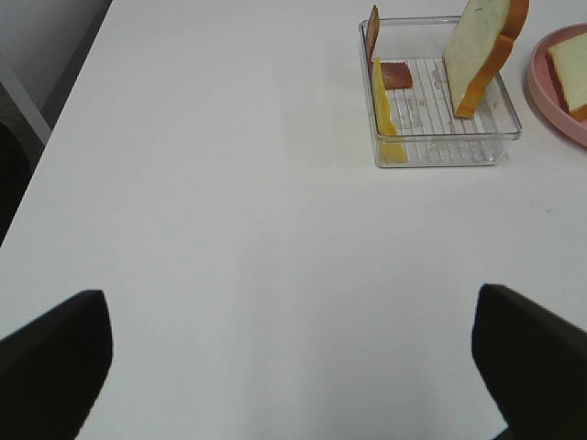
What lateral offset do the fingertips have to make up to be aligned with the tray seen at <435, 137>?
13.5 centimeters to the right
